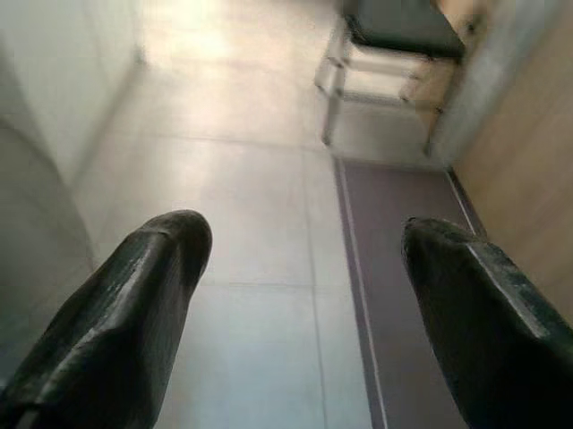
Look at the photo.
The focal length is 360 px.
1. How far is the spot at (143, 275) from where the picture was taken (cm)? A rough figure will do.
I'd say 6 centimeters.
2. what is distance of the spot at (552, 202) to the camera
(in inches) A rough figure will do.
The camera is 36 inches from the spot at (552, 202).
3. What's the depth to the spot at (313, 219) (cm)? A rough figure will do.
Close to 105 centimeters.
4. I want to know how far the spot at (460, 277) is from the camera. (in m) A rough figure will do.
Approximately 0.07 meters.
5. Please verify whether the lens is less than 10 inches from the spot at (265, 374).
No.
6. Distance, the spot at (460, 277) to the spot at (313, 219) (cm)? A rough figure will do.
I get 98 centimeters.
